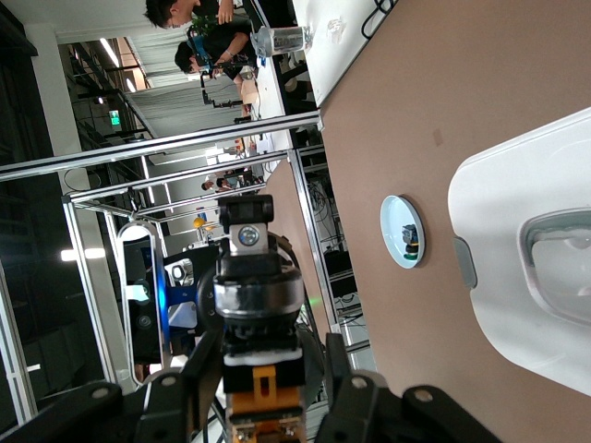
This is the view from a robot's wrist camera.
[INFO] estimated depth of the point at x=510, y=62 (cm): 50.4
[INFO] the point at x=500, y=385 z distance from camera (cm): 68.6
[INFO] the point at x=422, y=263 or the point at x=535, y=409 nearer camera: point at x=535, y=409
[INFO] farther from viewpoint the point at x=271, y=391 vs the point at x=438, y=410: point at x=271, y=391
[INFO] depth reading for the point at x=345, y=75 (cm): 105.7
[INFO] the point at x=422, y=263 to the point at x=500, y=385 straight line (cm): 29.9
